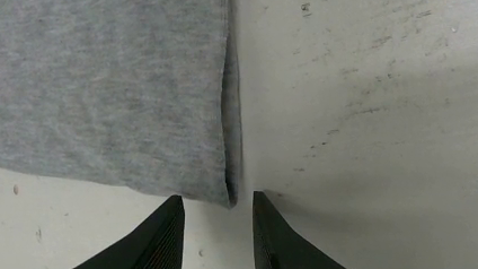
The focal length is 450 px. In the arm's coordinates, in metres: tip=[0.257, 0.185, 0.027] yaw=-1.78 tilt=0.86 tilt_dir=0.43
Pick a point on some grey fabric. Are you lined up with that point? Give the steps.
Grey fabric: at (47, 6)
Spot straight below the gripper: (234, 194)
Error right in the image ≈ -0.091 m
Error up in the image ≈ 0.070 m
Image right, in the arm's axes = (cos(yaw), sin(yaw)) = (cos(-1.78), sin(-1.78)) = (-0.208, -0.978)
Image up, in the arm's axes = (-sin(yaw), cos(yaw)) = (0.978, -0.208)
Move = error right × image right + error up × image up = -0.091 × (-0.208, -0.978) + 0.070 × (0.978, -0.208) = (0.087, 0.074) m
Target = tip + move = (0.257, 0.185) + (0.087, 0.074) = (0.344, 0.259) m
Length of the move = √(0.087² + 0.074²) = 0.114 m
Lined up (within 0.02 m)? 0.114 ≥ 0.02, so no
